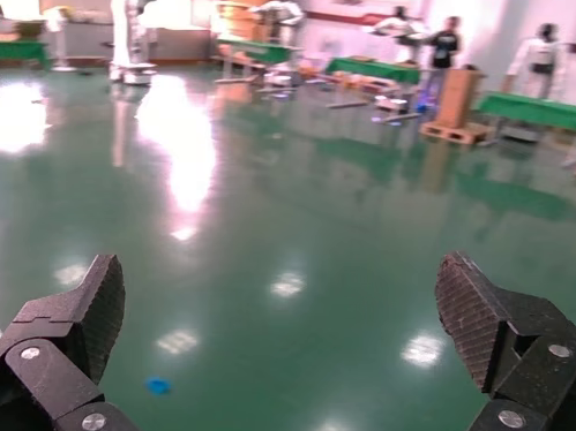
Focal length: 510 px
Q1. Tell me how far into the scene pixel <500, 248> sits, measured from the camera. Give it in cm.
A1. 341.6 cm from the camera.

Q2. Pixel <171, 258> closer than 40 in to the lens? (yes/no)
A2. No.

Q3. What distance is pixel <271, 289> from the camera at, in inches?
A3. I'd say 96.5 in.

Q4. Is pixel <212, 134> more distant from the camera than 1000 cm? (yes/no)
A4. No.

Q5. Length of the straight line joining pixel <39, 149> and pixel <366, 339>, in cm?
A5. 312.8 cm

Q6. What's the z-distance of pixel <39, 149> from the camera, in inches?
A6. Somewhere near 155.3 in.

